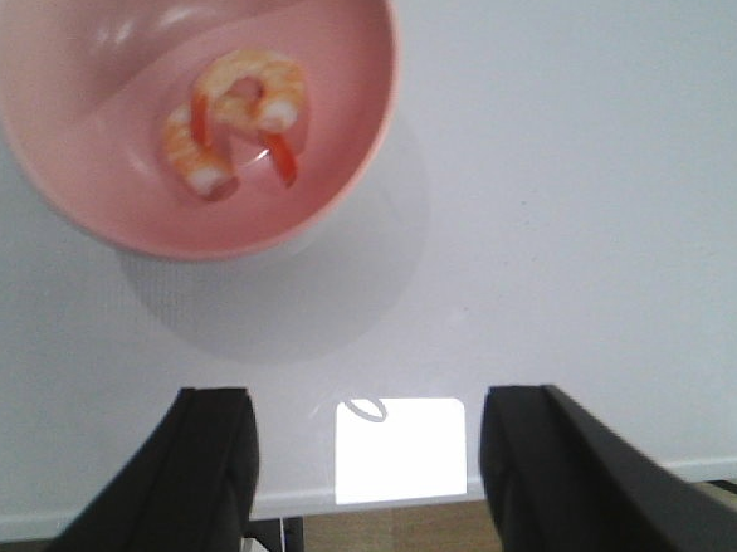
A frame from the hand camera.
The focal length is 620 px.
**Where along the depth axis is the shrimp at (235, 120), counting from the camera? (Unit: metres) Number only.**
0.256

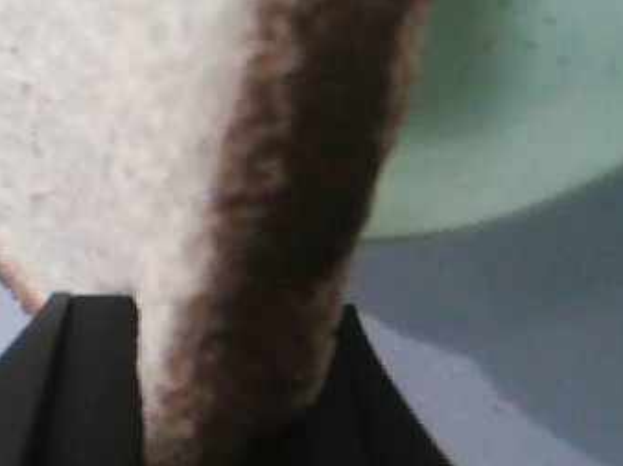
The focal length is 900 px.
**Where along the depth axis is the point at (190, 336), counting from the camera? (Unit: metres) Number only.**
0.078

